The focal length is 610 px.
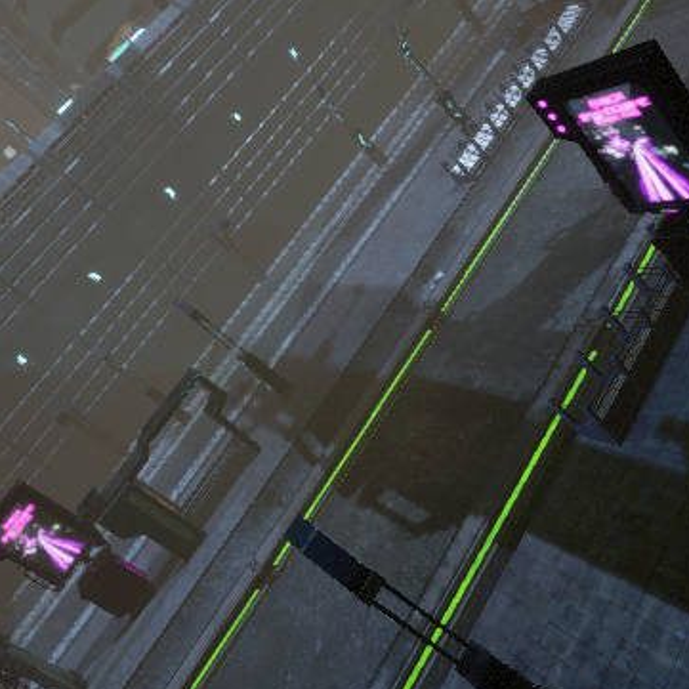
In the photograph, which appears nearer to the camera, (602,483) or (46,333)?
(602,483)

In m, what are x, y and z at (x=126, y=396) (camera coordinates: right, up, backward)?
(-11.89, -2.64, -32.93)

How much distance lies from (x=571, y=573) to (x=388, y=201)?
20900mm

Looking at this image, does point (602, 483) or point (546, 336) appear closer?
point (602, 483)

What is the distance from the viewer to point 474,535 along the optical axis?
1448 centimetres

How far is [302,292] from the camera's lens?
29.8 metres

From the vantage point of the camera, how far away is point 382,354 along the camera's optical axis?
2251 cm

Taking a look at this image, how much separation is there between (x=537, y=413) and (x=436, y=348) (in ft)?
20.4

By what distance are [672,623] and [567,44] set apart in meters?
24.2

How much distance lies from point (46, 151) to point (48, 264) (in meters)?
5.84

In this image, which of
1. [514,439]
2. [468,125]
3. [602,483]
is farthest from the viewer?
[468,125]

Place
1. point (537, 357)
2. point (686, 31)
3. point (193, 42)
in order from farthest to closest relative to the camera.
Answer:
point (193, 42) → point (686, 31) → point (537, 357)

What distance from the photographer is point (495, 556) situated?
14.6m

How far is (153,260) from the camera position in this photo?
32507 millimetres

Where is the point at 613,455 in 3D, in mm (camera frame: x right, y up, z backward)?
(5258, -2082, -12847)

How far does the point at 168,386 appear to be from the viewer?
34.0m

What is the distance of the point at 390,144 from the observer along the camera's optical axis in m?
35.0

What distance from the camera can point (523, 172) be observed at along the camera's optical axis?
75.2 feet

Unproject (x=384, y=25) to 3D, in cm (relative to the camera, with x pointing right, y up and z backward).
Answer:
(251, 2049, -3713)

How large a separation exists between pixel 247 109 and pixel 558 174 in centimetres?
1952

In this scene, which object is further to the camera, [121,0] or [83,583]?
[121,0]

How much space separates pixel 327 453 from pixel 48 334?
18.2 meters

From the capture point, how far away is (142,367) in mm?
33132
